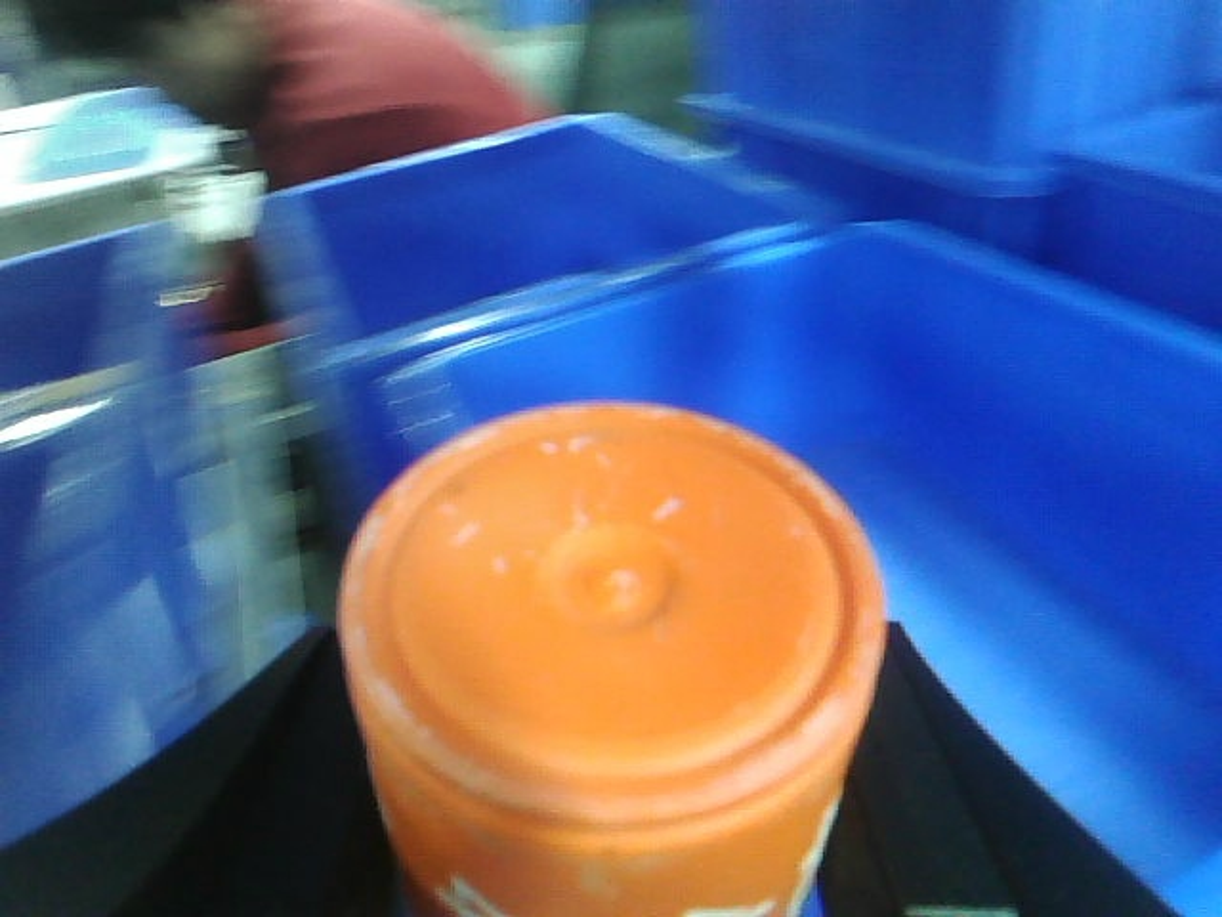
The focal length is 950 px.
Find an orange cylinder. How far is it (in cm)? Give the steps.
Pixel: (613, 631)
Edges: (346, 660), (879, 660)
Span in the image = 879 - 346 = 533 px
Real span ~ 4.7 cm
Distance = focal length * real span / span in the image = 950 * 4.7 / 533 = 8.4 cm
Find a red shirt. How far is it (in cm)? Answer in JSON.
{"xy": [371, 77], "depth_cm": 95.9}
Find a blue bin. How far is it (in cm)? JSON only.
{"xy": [1016, 428], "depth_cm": 53.0}
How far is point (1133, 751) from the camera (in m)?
0.425
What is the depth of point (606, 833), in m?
0.074
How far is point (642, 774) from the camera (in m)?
0.075
